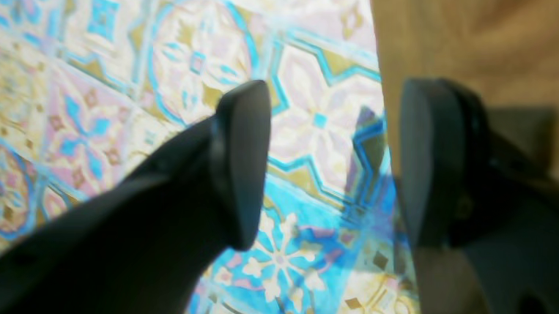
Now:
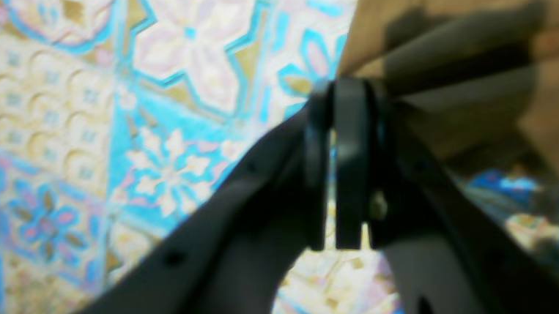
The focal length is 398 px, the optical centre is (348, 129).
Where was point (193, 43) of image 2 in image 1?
[321, 130]
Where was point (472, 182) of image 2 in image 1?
out of view
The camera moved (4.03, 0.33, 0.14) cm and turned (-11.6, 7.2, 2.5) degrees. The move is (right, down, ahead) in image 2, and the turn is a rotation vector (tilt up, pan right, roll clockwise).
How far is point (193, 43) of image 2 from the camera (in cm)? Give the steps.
Same point in image 1: (321, 130)
Lens distortion: small
With the camera's turn undone = (321, 130) rotated by (11.6, -7.2, -2.5) degrees = (267, 50)
Shift in x = 267 − 193 = 74 px
Pixels from centre = 267 − 348 = -81 px
Depth = (focal length × move right − pixels from centre × move ahead) / shift = (398 × 4.03 − (-81) × 0.14) / 74 = (1603.94 − (-11.34)) / 74 = 1615.28 / 74 = 21.8 cm
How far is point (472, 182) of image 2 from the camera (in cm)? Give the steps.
Same point in image 1: out of view, so can't triangulate
Depth ≈ 19.9 cm
